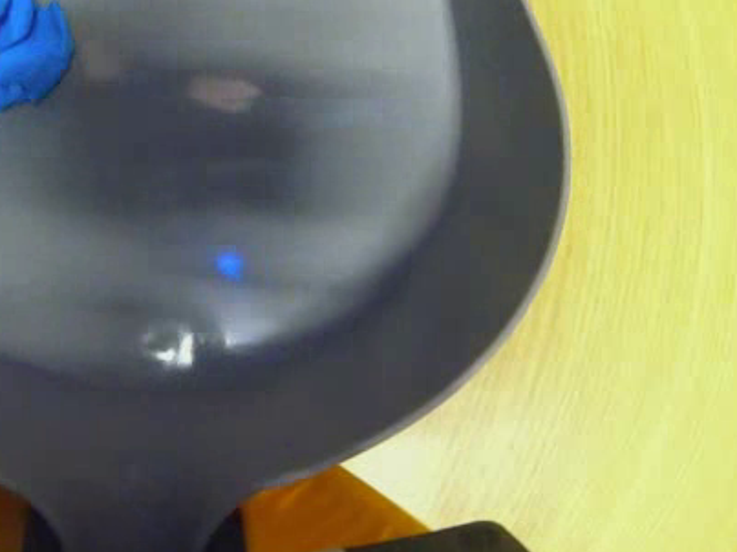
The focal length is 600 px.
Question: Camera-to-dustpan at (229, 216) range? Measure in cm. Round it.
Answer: 14

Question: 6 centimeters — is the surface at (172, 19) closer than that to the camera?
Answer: nope

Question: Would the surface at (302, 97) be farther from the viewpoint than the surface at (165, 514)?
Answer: yep

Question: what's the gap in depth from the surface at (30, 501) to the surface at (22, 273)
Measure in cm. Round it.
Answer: 4

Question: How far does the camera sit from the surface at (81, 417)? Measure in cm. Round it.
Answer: 12

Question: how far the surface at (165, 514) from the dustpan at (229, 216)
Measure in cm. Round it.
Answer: 8

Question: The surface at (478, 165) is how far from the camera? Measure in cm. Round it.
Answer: 15

